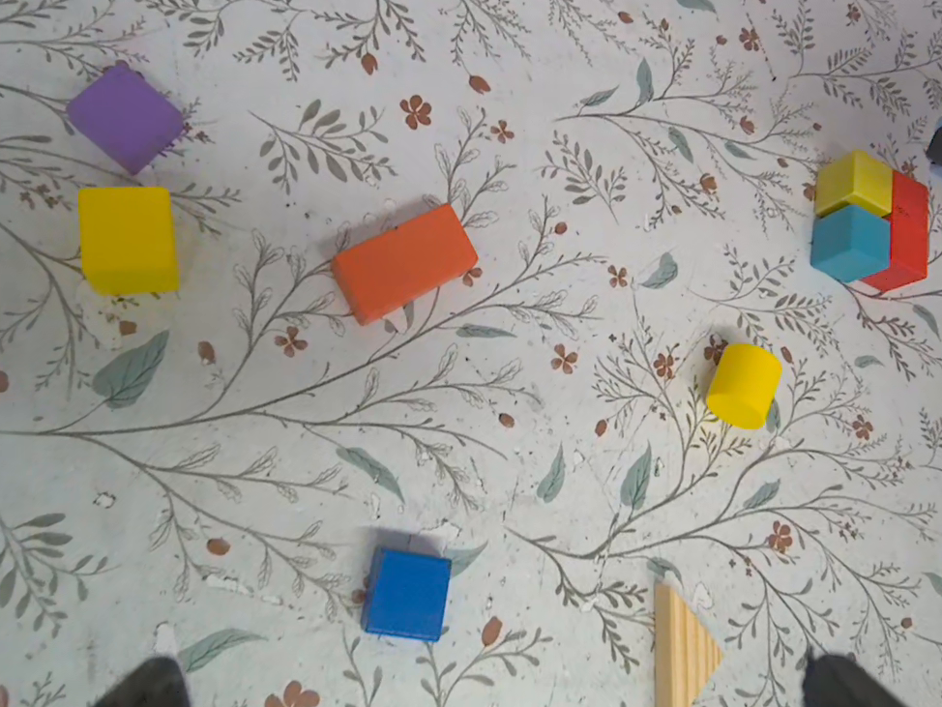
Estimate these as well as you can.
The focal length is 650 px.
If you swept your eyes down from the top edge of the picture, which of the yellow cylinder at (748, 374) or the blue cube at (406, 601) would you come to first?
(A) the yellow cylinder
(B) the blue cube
(A)
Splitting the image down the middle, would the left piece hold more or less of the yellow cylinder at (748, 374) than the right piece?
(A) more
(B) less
(B)
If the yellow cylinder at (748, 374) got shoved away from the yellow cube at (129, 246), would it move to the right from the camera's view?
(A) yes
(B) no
(A)
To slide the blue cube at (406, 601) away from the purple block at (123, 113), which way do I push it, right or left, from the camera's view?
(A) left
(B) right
(B)
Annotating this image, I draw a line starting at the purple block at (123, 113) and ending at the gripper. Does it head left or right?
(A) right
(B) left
(A)
